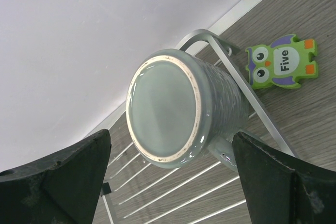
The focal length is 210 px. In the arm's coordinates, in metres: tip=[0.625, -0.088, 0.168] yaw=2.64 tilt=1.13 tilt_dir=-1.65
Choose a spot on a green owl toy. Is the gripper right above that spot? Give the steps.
Green owl toy: at (282, 61)
Where the gripper would land: (186, 135)
Offset right in the picture: about 0.047 m
Offset up in the picture: about 0.076 m
Picture right, in the arm's axes = (cos(yaw), sin(yaw)) = (cos(2.64), sin(2.64)) = (-0.877, 0.481)
Picture up, in the arm's axes = (-sin(yaw), cos(yaw)) = (-0.481, -0.877)
Move = offset right * picture right + offset up * picture up = 0.047 * (-0.877, 0.481) + 0.076 * (-0.481, -0.877) = (-0.078, -0.044) m
Goal = tip + move = (0.625, -0.088) + (-0.078, -0.044) = (0.547, -0.132) m
Distance to move = sqrt((-0.078)^2 + (-0.044)^2) = 0.090 m
Lined up (within 0.02 m)? 0.090 >= 0.02, so no
